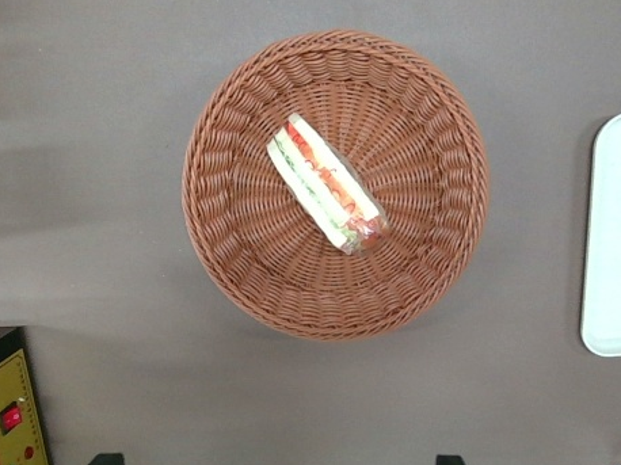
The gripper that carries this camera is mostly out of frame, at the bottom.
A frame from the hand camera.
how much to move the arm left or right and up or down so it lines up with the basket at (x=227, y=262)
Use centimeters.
Go 8.5 cm to the left and 2.2 cm up.
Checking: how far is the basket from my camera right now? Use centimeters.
About 53.9 cm from the camera.
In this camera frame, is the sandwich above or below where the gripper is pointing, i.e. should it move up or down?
Go up.
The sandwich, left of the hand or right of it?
Right.
